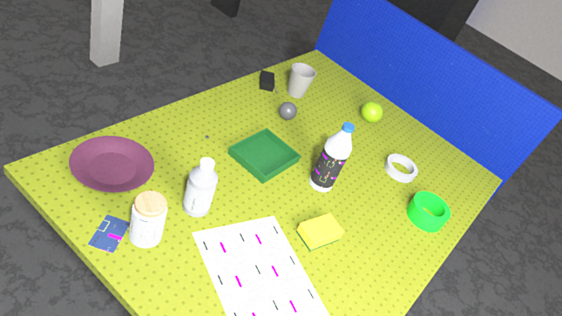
[request] Find which of the bottle near (x=332, y=158) and the point at (x=265, y=277) lies farther from the camera.
[reply] The bottle near (x=332, y=158).
[request] Tell me how far into the scene the tray near (x=264, y=155) sits, measured from the camera. Use inches.
[reply] 51.5 inches.
[request] quick check: the point at (x=36, y=145) or the card near (x=109, y=233) closer to cam?
[reply] The card near (x=109, y=233).
[request] How far is the sponge near (x=320, y=231) from where the picture was taken, in inches?
[reply] 44.1 inches.
[request] If I'm looking through this camera, how far away is the point at (x=110, y=26), in inches?
[reply] 102.5 inches.
[request] distance from the sponge near (x=320, y=231) to the bottle near (x=332, y=158), in inches?
[reply] 7.6 inches.
